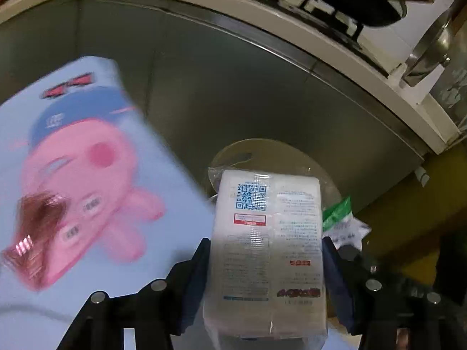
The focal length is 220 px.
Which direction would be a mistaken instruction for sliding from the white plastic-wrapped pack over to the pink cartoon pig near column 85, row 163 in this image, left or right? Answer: right
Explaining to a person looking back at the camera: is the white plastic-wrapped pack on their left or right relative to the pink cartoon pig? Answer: left
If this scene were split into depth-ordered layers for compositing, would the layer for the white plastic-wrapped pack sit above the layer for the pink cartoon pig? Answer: yes
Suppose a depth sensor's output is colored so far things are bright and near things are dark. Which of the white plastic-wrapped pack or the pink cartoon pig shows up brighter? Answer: the pink cartoon pig
